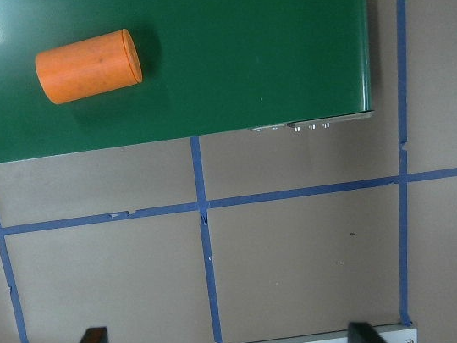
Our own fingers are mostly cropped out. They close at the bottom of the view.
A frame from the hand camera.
**What is the projected distance from the fingertips to the orange cylinder seen at (x=97, y=64) along the approach direction?**
7.6 inches

**is the gripper right of the orange cylinder seen at (x=97, y=64)**
yes

**camera view, up or down, to get the fingers pointed at the orange cylinder seen at (x=97, y=64)**
up

